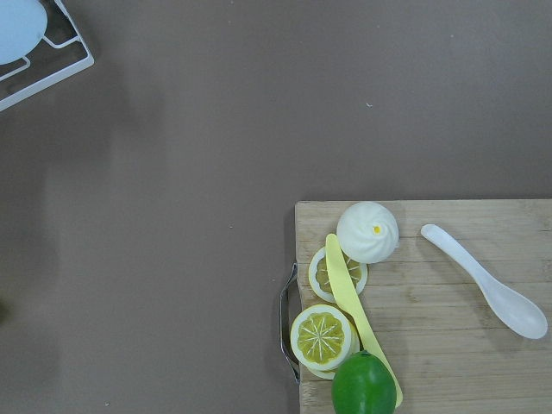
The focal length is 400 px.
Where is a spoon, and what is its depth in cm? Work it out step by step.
Position in the image: (516, 310)
Opposite edges: (421, 233), (544, 334)
Size in the image = sqrt((544 - 421)^2 + (334 - 233)^2) = 159 px
Physical size: about 14.8 cm
Depth = focal length * physical size / size in the image = 400 * 14.8 / 159 = 37.2 cm
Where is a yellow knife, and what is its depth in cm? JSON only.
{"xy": [348, 301], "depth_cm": 38.5}
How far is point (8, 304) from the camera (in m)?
0.391
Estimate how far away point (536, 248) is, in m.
0.414
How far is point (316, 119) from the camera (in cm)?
43.7
